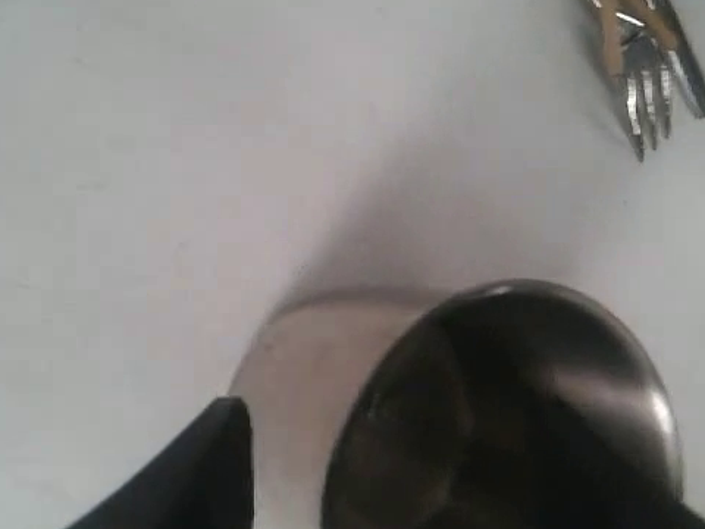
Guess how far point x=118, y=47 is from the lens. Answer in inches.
approximately 7.1 inches

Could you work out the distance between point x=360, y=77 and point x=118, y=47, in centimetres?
approximately 6.6 centimetres

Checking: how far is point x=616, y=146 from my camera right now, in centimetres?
approximately 24.3 centimetres

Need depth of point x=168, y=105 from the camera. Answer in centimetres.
approximately 18.6 centimetres

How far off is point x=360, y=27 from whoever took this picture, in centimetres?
approximately 20.9 centimetres

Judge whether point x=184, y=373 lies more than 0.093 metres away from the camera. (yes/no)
yes

